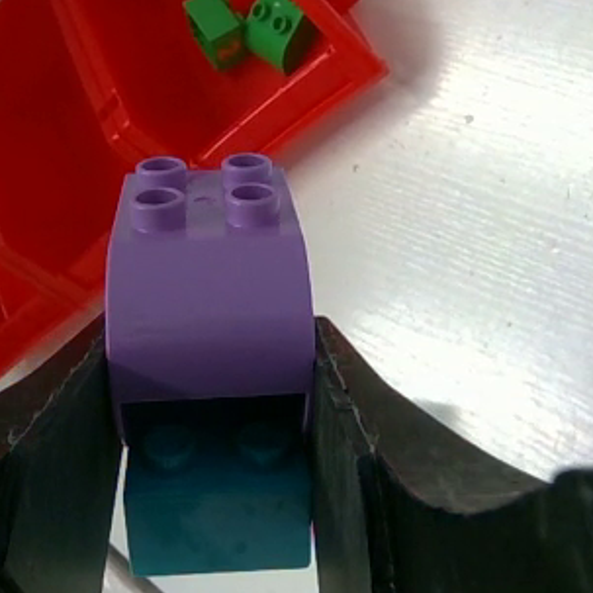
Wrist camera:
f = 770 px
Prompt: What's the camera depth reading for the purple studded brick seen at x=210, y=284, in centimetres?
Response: Close to 12.3cm.

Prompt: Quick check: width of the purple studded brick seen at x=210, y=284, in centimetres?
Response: Roughly 3.3cm.

